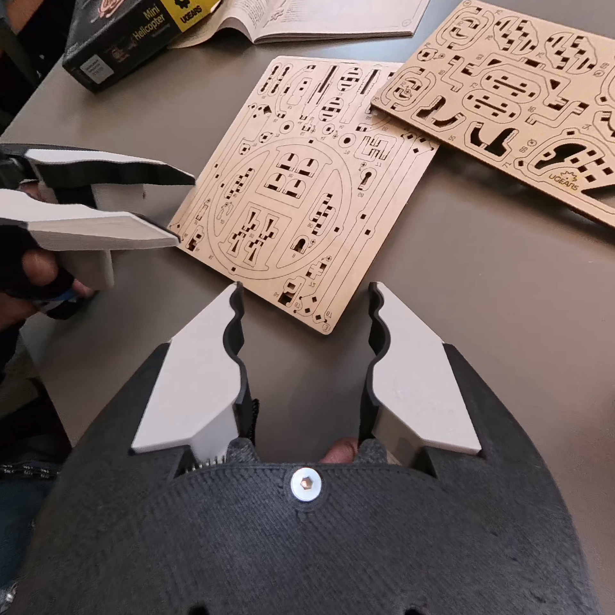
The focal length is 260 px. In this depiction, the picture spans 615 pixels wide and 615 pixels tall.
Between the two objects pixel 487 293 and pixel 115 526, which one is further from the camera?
pixel 487 293

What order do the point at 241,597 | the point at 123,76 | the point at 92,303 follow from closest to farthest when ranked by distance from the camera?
the point at 241,597, the point at 92,303, the point at 123,76

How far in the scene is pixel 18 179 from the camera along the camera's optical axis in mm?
165

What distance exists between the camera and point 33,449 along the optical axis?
0.907ft

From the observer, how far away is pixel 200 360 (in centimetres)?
8.3

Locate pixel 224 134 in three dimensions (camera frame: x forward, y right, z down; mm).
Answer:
(230, -74, -155)

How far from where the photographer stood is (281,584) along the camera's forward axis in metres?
0.039

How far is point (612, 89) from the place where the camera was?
0.429ft

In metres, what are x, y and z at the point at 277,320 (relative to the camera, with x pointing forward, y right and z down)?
(0.168, -0.019, 0.008)

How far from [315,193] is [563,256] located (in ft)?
0.454

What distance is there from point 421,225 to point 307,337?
0.095 meters

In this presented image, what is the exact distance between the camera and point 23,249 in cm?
13.5

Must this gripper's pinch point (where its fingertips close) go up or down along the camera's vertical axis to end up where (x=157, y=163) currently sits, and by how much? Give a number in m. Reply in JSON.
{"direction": "up", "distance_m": 0.094}

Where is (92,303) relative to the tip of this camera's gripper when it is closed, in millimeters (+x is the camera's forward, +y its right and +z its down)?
(79, -192, 11)

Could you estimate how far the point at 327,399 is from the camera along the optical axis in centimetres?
14.6

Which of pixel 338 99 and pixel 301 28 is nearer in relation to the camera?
pixel 338 99

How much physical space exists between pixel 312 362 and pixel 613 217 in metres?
0.160

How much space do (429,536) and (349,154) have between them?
19.0 centimetres

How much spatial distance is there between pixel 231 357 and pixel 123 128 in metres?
0.347

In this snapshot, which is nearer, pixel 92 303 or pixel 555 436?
pixel 555 436

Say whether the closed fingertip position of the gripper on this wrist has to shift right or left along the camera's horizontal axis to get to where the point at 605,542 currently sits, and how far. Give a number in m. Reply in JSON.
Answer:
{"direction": "right", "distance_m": 0.116}

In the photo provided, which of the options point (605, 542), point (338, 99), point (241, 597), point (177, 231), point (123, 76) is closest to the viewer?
point (241, 597)

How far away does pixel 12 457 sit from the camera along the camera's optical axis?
0.265 m

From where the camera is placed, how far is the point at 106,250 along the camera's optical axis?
0.151 metres

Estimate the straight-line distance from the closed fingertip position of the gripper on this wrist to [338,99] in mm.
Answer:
141

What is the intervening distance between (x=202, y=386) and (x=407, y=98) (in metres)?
0.200

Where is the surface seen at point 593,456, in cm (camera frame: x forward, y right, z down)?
(10.6, 11.7, 6.1)
